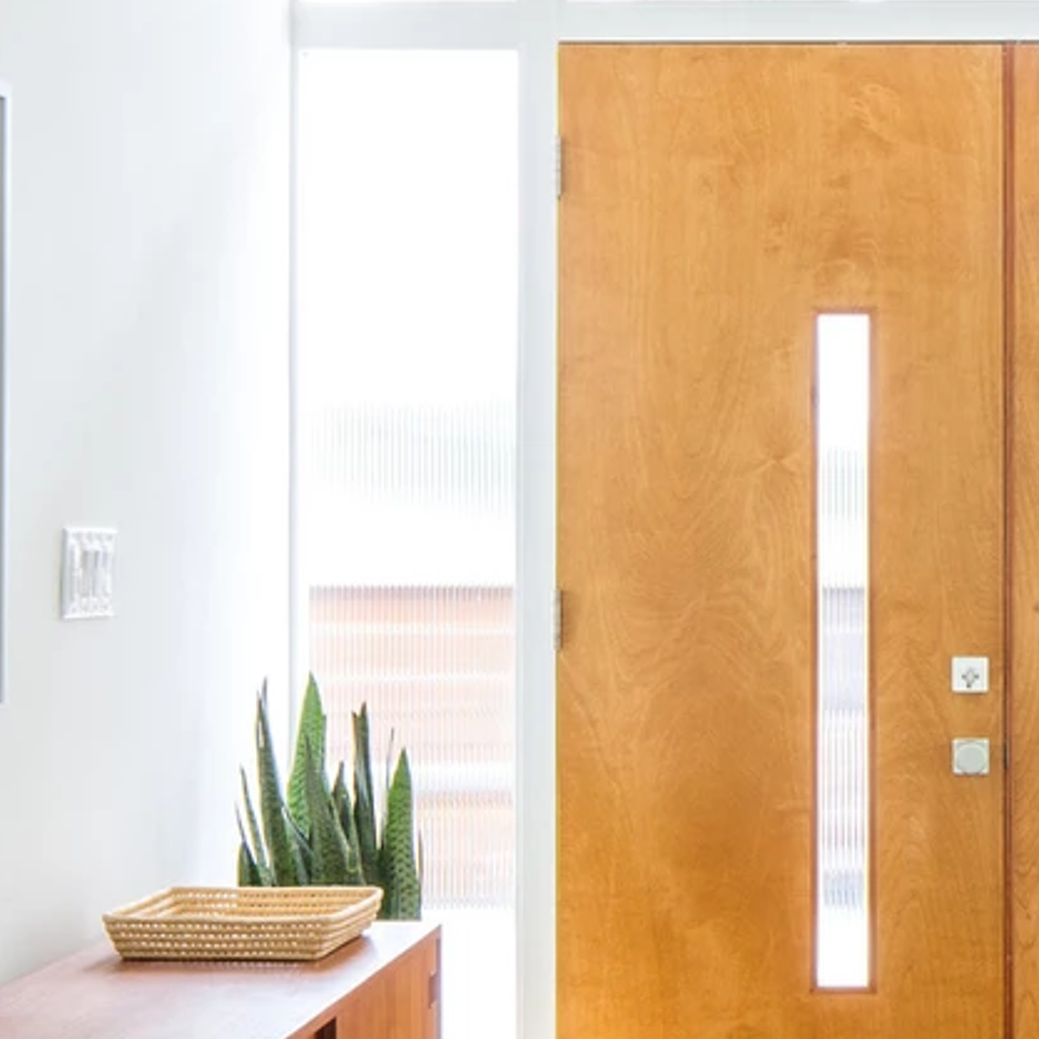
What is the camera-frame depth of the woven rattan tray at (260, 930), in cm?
328.3
